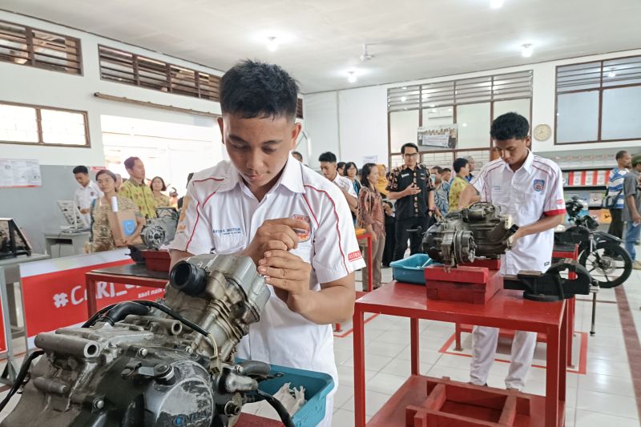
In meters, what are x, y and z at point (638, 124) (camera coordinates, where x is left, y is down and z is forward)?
(-6.39, -1.78, 8.43)

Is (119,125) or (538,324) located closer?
(538,324)

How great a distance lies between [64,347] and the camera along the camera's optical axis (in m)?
0.58

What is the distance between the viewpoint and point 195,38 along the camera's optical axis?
276 inches

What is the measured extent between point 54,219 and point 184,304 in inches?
253

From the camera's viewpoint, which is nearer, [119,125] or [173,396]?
[173,396]

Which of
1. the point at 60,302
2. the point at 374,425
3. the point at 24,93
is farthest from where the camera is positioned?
the point at 24,93

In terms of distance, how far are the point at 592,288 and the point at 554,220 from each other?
1046 mm

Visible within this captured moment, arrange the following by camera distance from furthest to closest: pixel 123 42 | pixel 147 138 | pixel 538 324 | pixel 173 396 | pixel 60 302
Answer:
pixel 147 138 → pixel 123 42 → pixel 60 302 → pixel 538 324 → pixel 173 396

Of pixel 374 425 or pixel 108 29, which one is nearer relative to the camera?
pixel 374 425

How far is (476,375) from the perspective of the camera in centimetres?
257

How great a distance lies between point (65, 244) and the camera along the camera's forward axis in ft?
18.9

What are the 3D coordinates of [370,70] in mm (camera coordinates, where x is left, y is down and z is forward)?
(-1113, -3187, 9336)

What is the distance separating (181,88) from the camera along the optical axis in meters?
8.21

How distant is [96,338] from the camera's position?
1.94ft

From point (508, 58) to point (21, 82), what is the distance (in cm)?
863

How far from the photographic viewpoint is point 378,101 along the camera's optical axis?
10680 millimetres

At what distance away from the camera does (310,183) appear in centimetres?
115

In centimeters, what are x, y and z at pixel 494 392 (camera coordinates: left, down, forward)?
(-88, 90, 212)

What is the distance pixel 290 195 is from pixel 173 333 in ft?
1.82

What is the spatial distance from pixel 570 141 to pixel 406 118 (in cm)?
361

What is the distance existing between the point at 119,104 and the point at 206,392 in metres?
7.34

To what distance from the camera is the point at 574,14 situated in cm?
648
